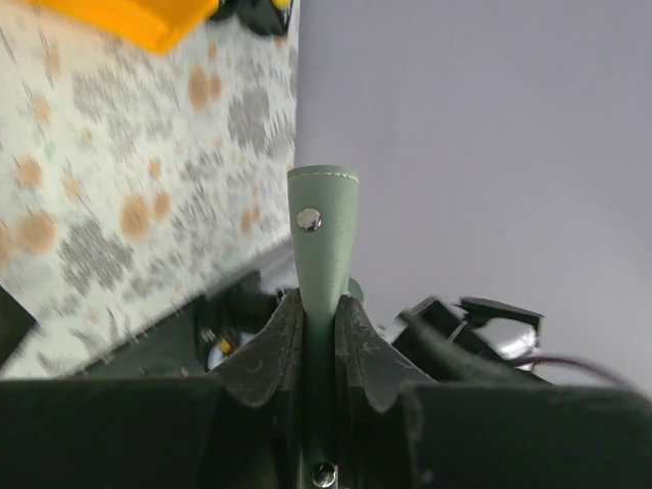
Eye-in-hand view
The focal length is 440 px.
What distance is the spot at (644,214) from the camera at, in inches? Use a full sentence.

The distance from the camera to the spot at (644,214) is 29 inches.

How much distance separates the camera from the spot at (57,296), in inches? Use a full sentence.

In this image, the depth of the spot at (57,296) is roughly 13 inches.

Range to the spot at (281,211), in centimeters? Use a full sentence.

From the viewpoint of this photo, the spot at (281,211) is 81 centimeters away.

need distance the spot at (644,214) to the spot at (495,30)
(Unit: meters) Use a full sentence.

The distance separating the spot at (644,214) and the spot at (495,30) is roughly 0.41 meters.

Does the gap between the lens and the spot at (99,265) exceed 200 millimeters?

Yes

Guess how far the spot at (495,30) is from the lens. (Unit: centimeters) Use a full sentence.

The estimated depth of the spot at (495,30) from the camera is 75 centimeters.

